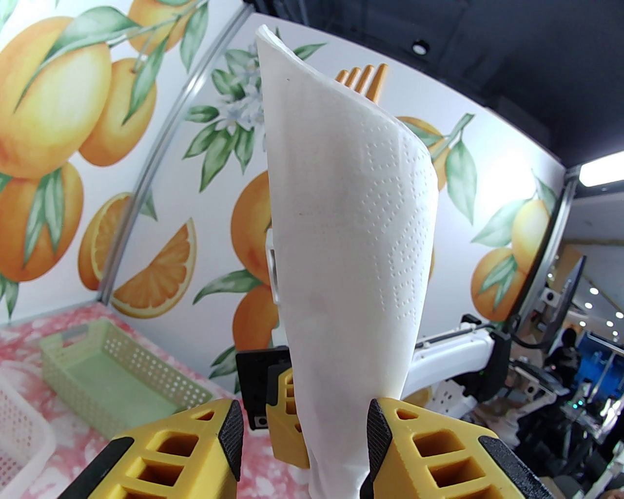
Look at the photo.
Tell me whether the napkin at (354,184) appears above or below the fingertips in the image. above
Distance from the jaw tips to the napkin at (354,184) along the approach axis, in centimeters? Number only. 2.2
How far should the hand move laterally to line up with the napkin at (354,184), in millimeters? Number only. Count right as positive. 19
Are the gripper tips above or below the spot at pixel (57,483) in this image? above
